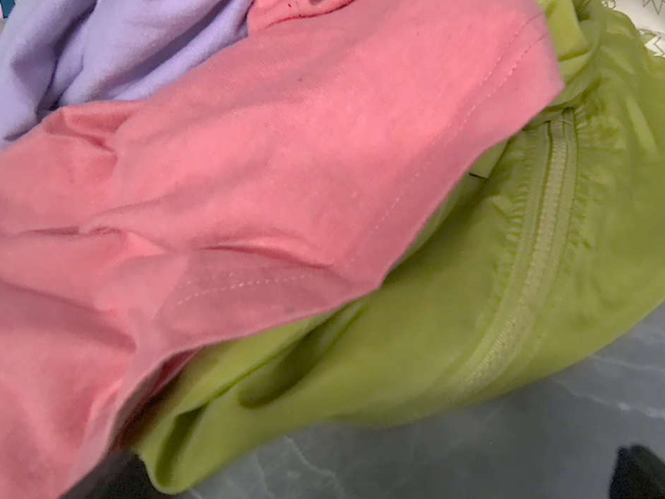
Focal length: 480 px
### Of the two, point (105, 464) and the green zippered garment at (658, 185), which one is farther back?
green zippered garment at (658, 185)

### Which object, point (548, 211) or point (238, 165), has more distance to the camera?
point (548, 211)

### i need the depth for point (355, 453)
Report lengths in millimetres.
177

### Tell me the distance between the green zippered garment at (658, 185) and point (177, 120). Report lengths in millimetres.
208

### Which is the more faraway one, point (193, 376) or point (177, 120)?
point (177, 120)

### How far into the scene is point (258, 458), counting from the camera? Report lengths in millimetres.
181

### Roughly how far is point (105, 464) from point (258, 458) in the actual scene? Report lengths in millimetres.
91

